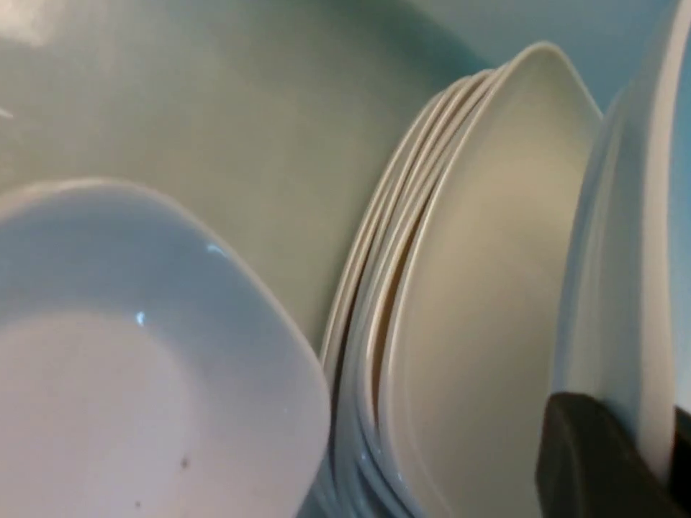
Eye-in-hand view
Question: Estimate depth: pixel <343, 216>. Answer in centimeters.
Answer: That's 31.8 centimeters.

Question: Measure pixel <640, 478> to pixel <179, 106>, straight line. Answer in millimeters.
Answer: 236 millimeters

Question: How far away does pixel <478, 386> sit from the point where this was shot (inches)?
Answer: 10.3 inches or so.

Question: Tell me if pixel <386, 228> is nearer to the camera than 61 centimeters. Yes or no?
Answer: Yes.

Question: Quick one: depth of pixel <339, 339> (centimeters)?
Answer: I'd say 25.1 centimeters.

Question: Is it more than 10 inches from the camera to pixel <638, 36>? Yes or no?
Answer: Yes.

